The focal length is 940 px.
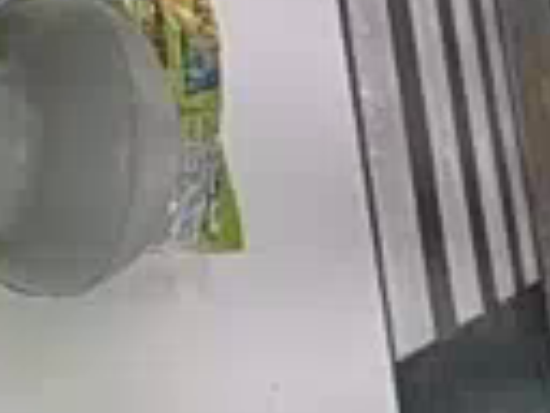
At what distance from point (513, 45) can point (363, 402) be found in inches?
255.83

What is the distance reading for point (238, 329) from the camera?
497mm

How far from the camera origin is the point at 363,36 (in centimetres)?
345.8

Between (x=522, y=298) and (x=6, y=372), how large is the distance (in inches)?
221.20

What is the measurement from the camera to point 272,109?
58.4 cm

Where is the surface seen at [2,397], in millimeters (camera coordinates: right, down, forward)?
(-96, 66, 325)

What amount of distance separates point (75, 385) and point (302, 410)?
8.91 inches

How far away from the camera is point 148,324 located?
416 mm

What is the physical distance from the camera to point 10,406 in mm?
330

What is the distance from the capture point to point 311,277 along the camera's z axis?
1.967 feet

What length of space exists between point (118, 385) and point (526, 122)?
6723 millimetres

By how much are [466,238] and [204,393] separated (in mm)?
4198

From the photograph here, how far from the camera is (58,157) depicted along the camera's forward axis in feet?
0.62

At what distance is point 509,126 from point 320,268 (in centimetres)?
580.8

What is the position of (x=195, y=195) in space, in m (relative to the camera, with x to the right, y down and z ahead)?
(-0.031, -0.005, 0.359)

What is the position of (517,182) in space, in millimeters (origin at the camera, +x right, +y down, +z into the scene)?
(1572, -167, 6226)

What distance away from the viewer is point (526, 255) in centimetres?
604.0

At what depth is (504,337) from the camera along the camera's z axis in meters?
5.08
